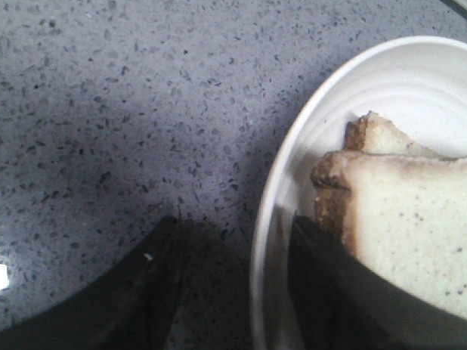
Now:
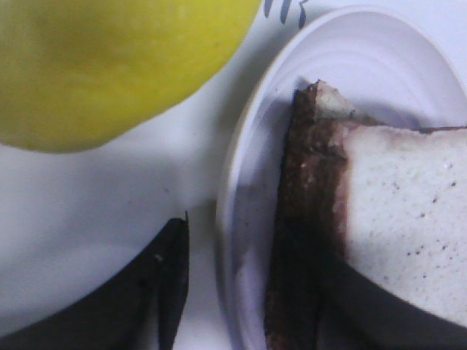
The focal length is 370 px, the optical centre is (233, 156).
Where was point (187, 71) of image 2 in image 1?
out of view
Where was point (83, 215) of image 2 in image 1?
out of view
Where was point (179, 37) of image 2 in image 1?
out of view
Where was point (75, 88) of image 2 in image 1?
out of view
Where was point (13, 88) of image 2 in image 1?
out of view
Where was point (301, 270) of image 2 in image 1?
on the gripper
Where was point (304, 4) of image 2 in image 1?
out of view
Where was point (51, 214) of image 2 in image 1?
out of view
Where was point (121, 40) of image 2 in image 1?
out of view
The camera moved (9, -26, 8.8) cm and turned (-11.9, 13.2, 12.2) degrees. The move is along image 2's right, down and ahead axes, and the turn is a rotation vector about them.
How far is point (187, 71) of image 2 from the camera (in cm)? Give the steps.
Match in image 1: out of view, so can't triangulate
Depth: about 8.6 cm
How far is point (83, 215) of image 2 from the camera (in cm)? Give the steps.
Match in image 1: out of view, so can't triangulate
Depth: about 11.7 cm
